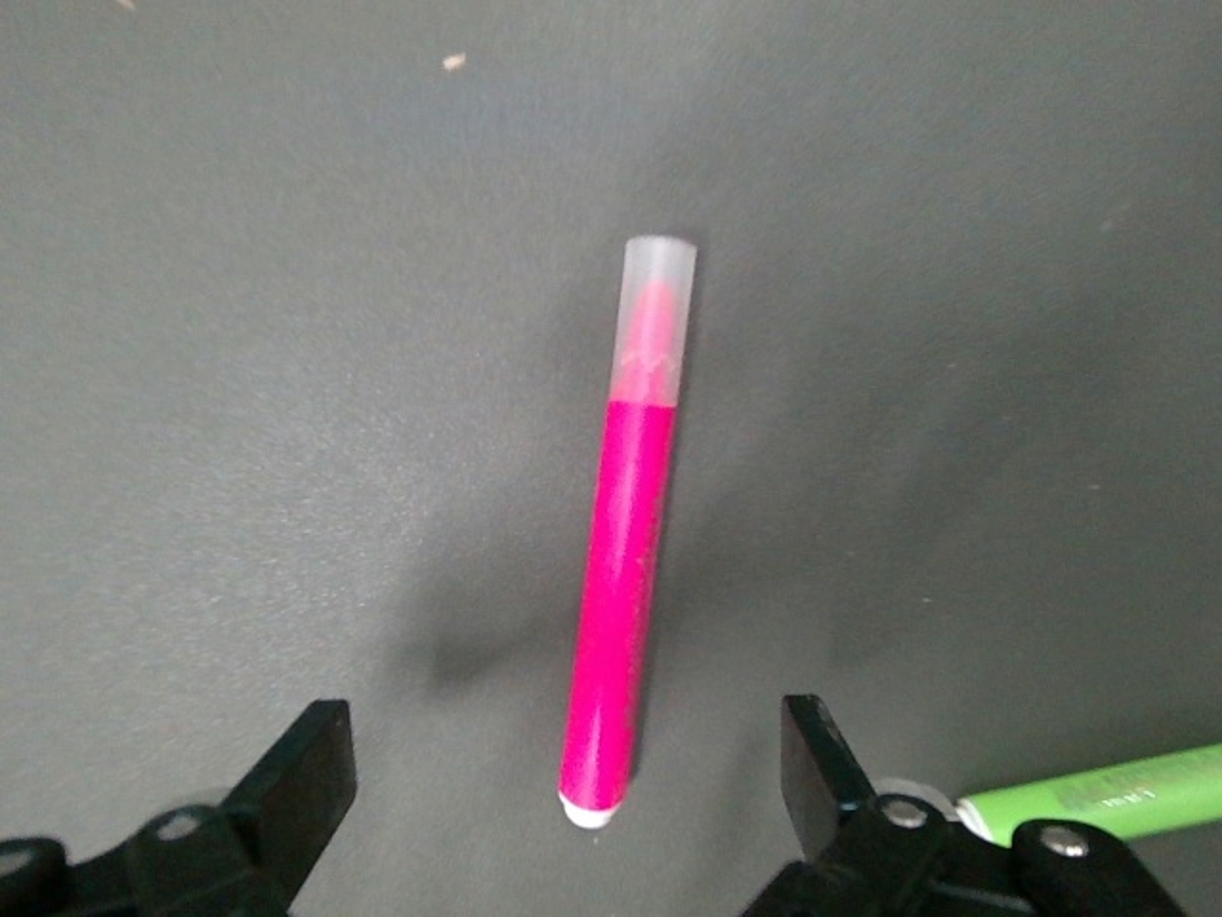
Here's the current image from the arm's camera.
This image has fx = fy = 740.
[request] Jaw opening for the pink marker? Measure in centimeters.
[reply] 1.5 centimeters.
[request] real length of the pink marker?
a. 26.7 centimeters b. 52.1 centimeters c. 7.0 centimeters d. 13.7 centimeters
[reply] d
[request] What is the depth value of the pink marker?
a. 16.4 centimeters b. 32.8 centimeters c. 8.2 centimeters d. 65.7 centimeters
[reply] a
